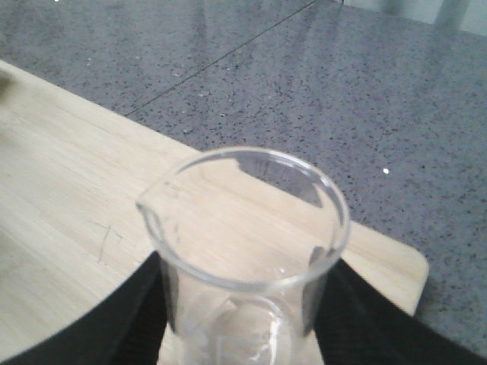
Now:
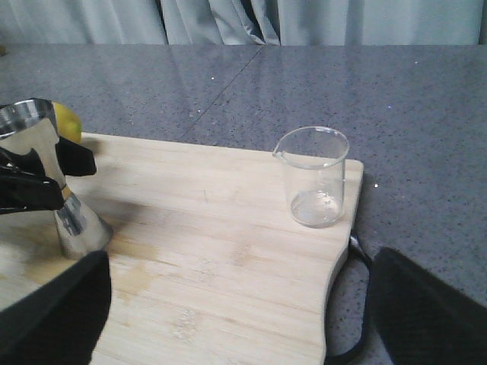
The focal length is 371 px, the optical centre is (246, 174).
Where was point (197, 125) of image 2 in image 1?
[175, 92]
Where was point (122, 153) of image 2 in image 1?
[30, 110]
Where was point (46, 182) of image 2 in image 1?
moved
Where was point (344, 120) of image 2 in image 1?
[407, 147]
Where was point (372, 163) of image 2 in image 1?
[441, 254]
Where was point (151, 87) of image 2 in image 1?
[143, 19]
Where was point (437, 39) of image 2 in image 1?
out of view
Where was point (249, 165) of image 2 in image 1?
[212, 196]
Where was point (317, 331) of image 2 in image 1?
out of view
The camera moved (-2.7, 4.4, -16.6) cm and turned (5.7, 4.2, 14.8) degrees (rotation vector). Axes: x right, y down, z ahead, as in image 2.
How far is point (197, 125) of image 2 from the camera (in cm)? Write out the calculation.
Match in image 1: (175, 92)
Lens distortion: small
Corrected for the turn = (175, 92) rotated by (-5.7, -4.2, -14.8) degrees = (134, 153)
Shift in x = 134 - 197 = -63 px
Pixels from centre = 134 - 246 = -112 px
Depth = (focal length · move right - pixels from centre · move ahead) / shift = (371 · (-2.7) - (-112) · (-16.6)) / (-63) = (-1001.7 - 1859.2) / (-63) = -2860.9 / (-63) = 45.4 cm
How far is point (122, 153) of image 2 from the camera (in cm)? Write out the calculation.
Match in image 1: (30, 110)
Lens distortion: small
Corrected for the turn = (30, 110) rotated by (-5.7, -4.2, -14.8) degrees = (-12, 208)
Shift in x = -12 - 122 = -134 px
Pixels from centre = -12 - 246 = -258 px
Depth = (focal length · move right - pixels from centre · move ahead) / shift = (371 · (-2.7) - (-258) · (-16.6)) / (-134) = (-1001.7 - 4282.8) / (-134) = -5284.5 / (-134) = 39.4 cm
